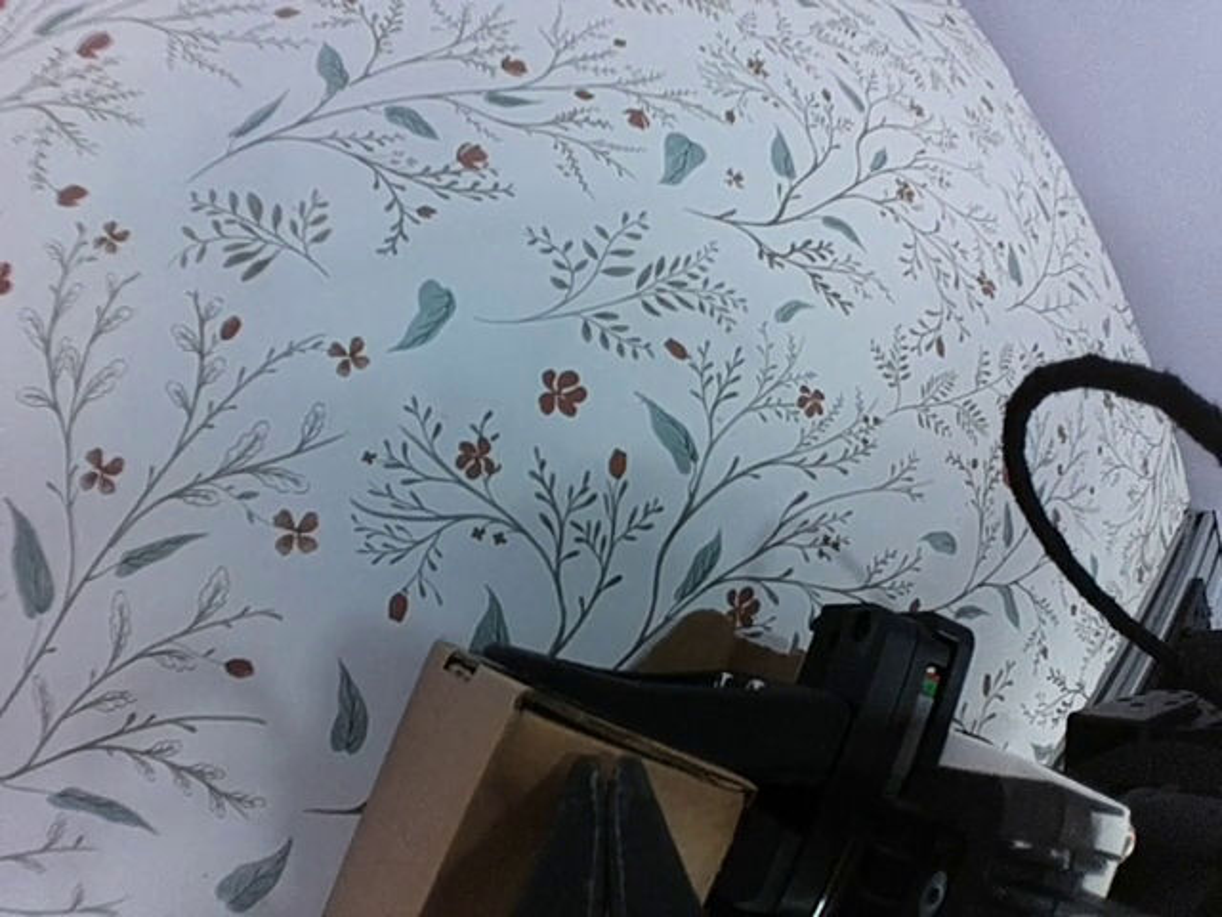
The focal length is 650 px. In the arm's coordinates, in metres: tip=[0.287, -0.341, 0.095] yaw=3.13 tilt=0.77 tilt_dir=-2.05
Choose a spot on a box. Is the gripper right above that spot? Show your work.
Box: at (455, 820)
Going straight down, the gripper lands at: (475, 700)
Error right in the image ≈ -0.021 m
Error up in the image ≈ -0.009 m
Image right, in the arm's axes = (cos(yaw), sin(yaw)) = (cos(3.13), sin(3.13)) = (-1.000, 0.012)
Image up, in the arm's axes = (-sin(yaw), cos(yaw)) = (-0.012, -1.000)
Move = error right × image right + error up × image up = -0.021 × (-1.000, 0.012) + (-0.009) × (-0.012, -1.000) = (0.021, 0.009) m
Target = tip + move = (0.287, -0.341) + (0.021, 0.009) = (0.308, -0.332) m
Distance to move = √(0.021² + 0.009²) = 0.023 m
Lined up (within 0.02 m)? 0.023 ≥ 0.02, so no
